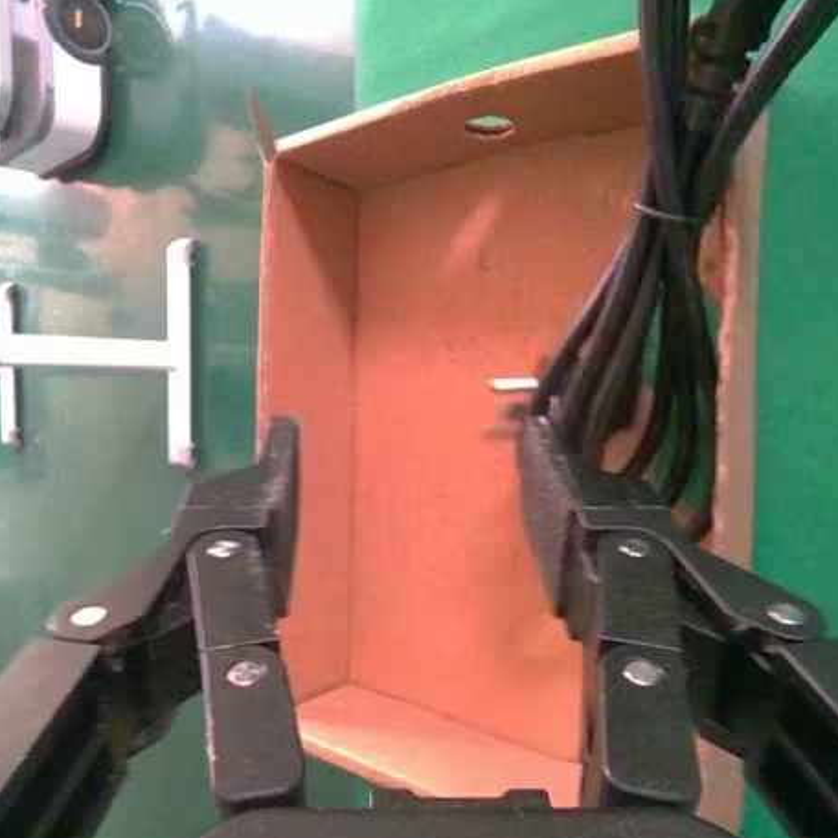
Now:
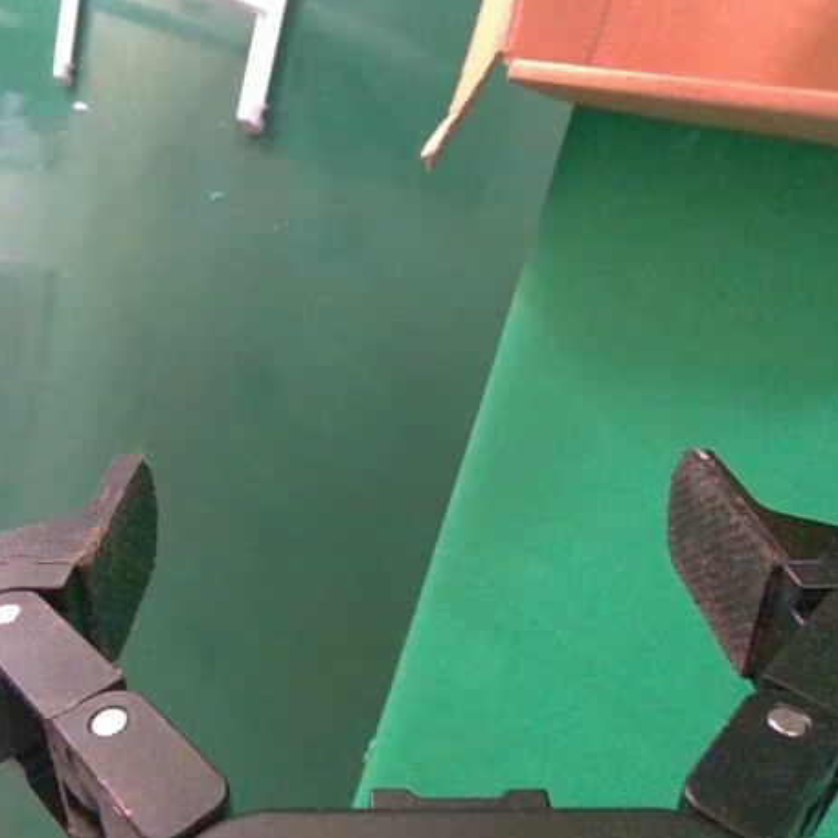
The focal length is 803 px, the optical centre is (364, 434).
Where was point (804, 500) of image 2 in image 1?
out of view
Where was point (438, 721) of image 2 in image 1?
out of view
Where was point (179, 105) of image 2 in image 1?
[117, 450]
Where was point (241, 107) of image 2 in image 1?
[171, 451]
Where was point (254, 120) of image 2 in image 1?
[185, 460]
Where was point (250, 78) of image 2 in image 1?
[174, 425]
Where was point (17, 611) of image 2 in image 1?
on the gripper
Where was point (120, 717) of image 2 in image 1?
on the gripper
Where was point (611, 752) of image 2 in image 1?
out of view
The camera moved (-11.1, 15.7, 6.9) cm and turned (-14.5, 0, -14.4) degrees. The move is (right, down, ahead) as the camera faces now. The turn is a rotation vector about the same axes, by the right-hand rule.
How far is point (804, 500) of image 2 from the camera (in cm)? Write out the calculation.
Match in image 1: out of view, so can't triangulate
Estimated depth ≈ 28.3 cm
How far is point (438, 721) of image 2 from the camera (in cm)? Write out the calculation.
Match in image 1: out of view, so can't triangulate
Estimated depth ≈ 41.1 cm
